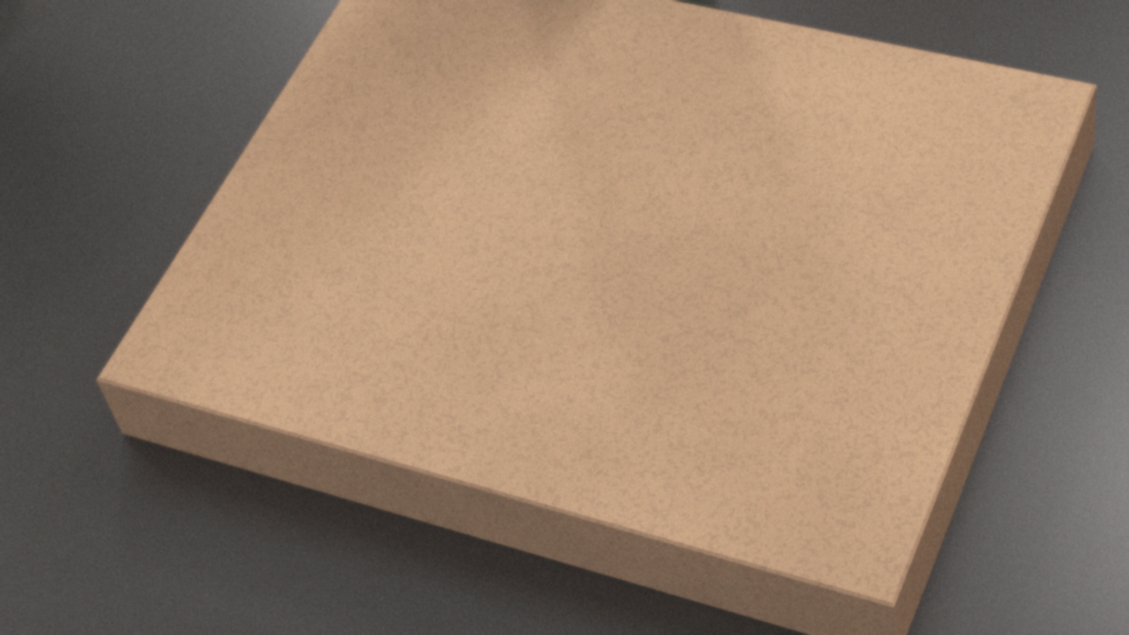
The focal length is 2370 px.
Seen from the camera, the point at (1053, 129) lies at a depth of 0.68 m.
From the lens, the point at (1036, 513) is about 0.64 m away.
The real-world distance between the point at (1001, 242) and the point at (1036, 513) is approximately 0.08 m.
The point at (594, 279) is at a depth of 0.67 m.
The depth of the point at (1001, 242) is 0.66 m.
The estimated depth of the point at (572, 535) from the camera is 0.63 m.
